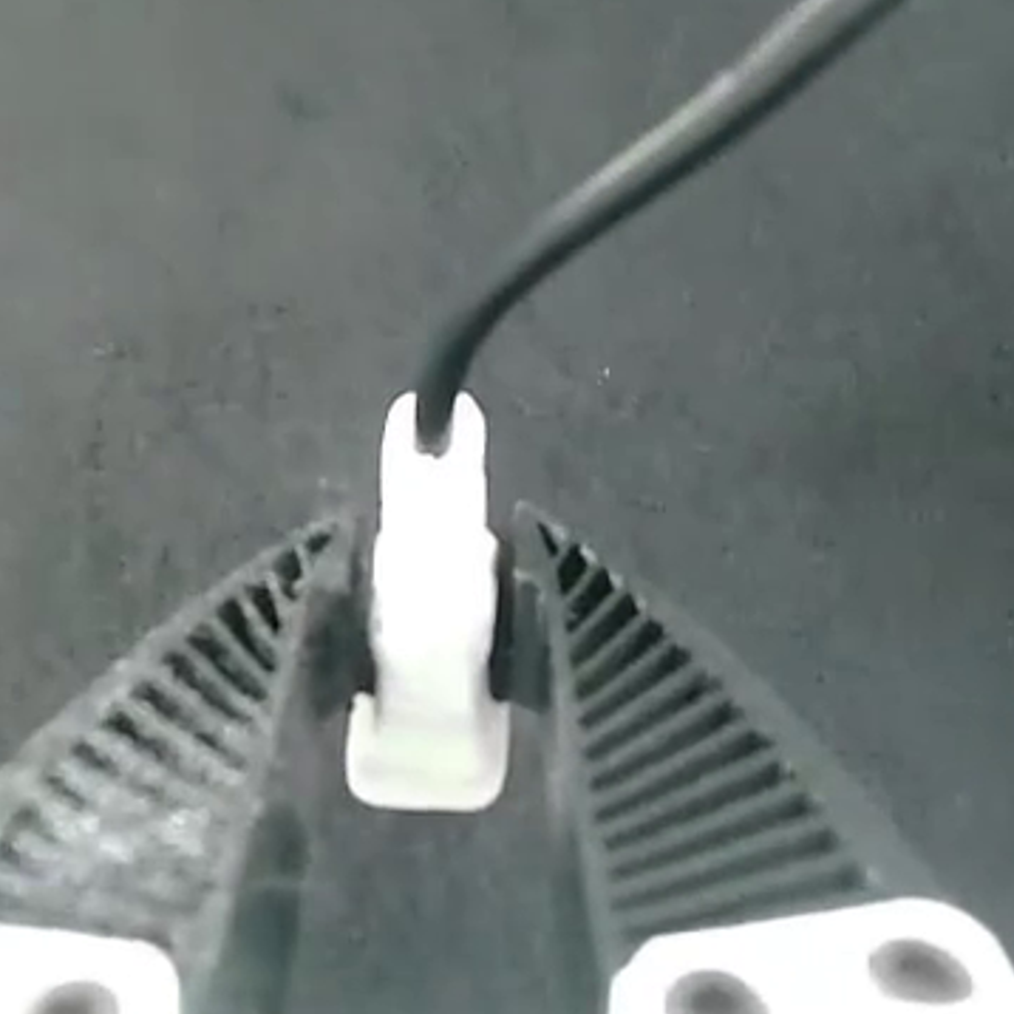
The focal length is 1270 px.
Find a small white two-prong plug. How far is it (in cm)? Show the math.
Pixel: (423, 661)
Opposite edges: (427, 454), (427, 808)
Size in pixels = 808 - 454 = 354 px
Physical size ~ 3.7 cm
Distance = focal length * physical size / size in pixels = 1270 * 3.7 / 354 = 13.3 cm
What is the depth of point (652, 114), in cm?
24.3
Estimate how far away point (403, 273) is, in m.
0.24
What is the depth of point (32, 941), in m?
0.08
